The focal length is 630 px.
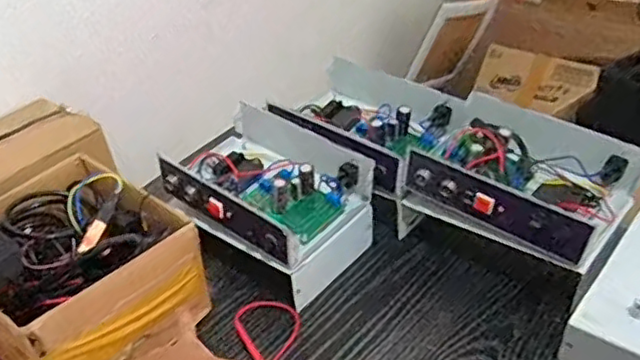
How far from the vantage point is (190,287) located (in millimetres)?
633

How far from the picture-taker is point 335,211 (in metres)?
0.722

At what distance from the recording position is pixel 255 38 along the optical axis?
162.5 centimetres

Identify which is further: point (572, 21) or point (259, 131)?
point (572, 21)

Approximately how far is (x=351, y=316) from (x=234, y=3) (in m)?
1.071

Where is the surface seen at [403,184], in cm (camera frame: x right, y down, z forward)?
(9.3, 0.6, 73.6)

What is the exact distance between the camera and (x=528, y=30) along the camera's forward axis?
6.831ft

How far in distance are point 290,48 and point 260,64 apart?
4.30 inches

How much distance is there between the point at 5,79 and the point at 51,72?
0.341 feet

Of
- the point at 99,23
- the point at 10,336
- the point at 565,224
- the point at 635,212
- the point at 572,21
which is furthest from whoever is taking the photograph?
the point at 572,21

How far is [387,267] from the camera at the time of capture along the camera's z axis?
740mm

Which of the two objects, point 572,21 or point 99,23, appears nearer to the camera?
point 99,23

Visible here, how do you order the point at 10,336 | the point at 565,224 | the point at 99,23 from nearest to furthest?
the point at 10,336
the point at 565,224
the point at 99,23

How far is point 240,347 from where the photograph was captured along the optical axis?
0.651m

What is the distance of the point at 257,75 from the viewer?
162.1cm

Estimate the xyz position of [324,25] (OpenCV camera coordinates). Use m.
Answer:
(0.006, -0.417, 1.777)

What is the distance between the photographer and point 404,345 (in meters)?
0.656

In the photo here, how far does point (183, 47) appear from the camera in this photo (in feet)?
5.002

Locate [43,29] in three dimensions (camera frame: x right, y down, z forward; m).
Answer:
(-0.627, -0.341, 1.410)

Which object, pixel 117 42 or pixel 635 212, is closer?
pixel 635 212

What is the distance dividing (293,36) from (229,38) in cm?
20.8

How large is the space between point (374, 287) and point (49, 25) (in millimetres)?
1076

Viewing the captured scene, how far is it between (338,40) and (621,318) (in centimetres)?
133.5
